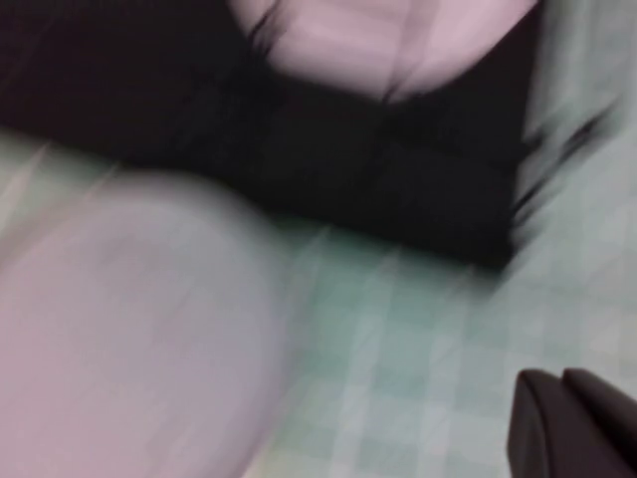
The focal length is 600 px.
> is the point at x=518, y=198 nearer to camera compared to the point at x=219, y=351
Reply YES or NO.
NO
> The point at x=38, y=399 is how far from the camera? No need to be exact.
approximately 32 centimetres
> How far into the scene is the point at x=365, y=287, counting from the camera? No need to be exact.
approximately 37 centimetres
> what depth is the point at x=384, y=347 at
No need to be exact.
approximately 36 centimetres
> Camera distance of the point at x=82, y=372? No need to be exact.
approximately 33 centimetres
